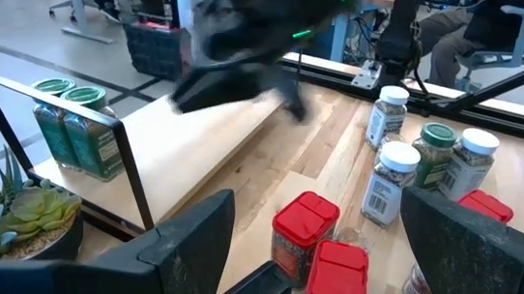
If the left and right halves of the photo were swapped, would the white-lidded jar near x=471, y=163 end up in the left half?
=> yes
For a viewer looking at a mirror reflection of this photo, which item sits on the right-hand side, the potted plant or the green lid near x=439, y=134?
=> the potted plant
A mislabeled point sits on the green lid although it was supposed to mark the potted plant. Is the mistake an offset to the right or left?
=> right
Counting objects from the left edge of the photo, would the green-lidded spice jar near x=49, y=114 be counted before the white-lidded jar near x=471, y=163?
=> yes
Nudging the green-lidded spice jar near x=49, y=114 sideways with fingers on its left side in the camera's view: away from the gripper or toward the gripper?
=> toward the gripper
If rows were numbered upward starting from the bottom edge, which of the white-lidded jar near x=471, y=163 or the green-lidded spice jar near x=49, y=114 would be in a lower-numbered row?
=> the white-lidded jar
